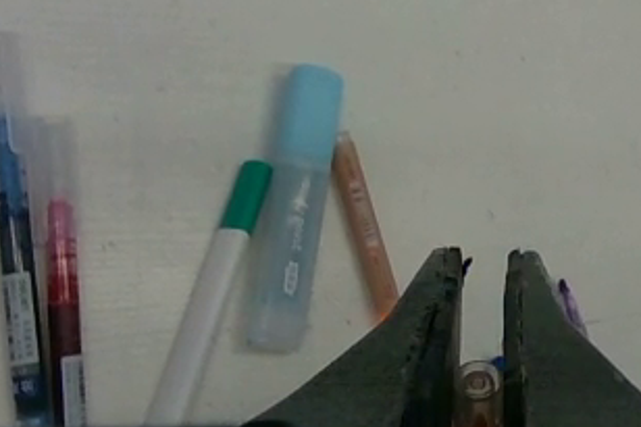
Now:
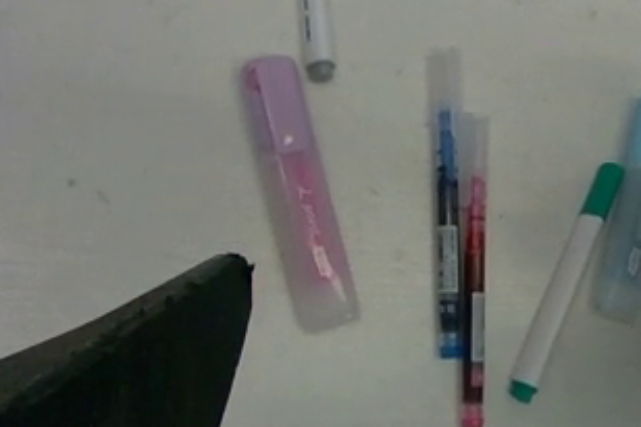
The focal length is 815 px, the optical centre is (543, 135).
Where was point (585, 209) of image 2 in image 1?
[224, 222]
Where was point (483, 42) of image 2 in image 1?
[60, 21]
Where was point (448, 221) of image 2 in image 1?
[17, 267]
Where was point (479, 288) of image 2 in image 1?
[73, 349]
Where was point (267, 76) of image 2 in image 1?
out of view
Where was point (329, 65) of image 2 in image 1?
out of view
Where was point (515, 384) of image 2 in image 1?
out of view
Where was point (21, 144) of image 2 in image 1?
out of view
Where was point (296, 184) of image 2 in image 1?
out of view
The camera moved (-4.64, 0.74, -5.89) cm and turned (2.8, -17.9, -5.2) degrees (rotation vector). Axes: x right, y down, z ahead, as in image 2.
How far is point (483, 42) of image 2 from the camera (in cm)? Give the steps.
In image 1: (60, 21)
Lens distortion: too large to triangulate
Estimated depth ≈ 40.3 cm
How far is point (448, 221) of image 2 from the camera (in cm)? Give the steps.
In image 1: (17, 267)
Lens distortion: too large to triangulate
Estimated depth ≈ 36.4 cm
